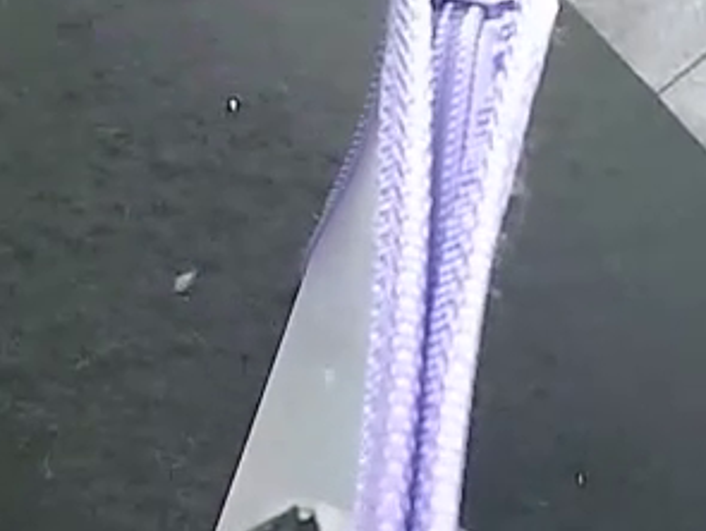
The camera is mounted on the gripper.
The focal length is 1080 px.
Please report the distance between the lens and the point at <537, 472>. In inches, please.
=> Around 13.4 in.
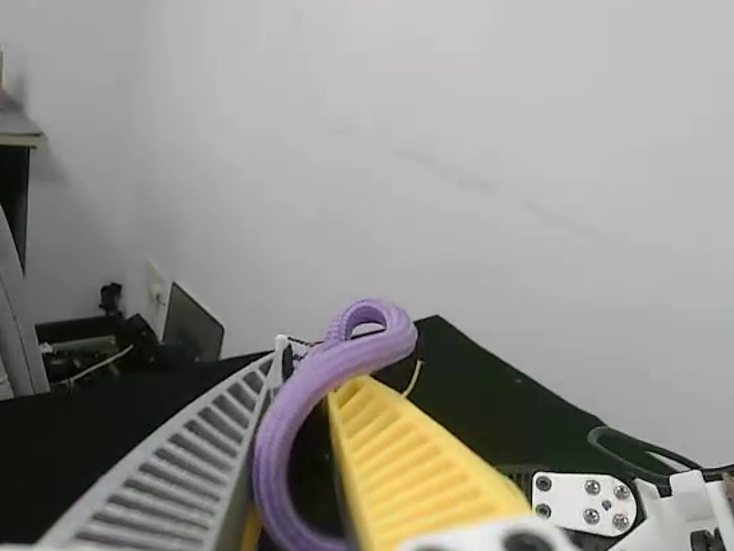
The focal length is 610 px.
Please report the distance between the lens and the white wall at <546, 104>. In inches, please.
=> Around 33.1 in.
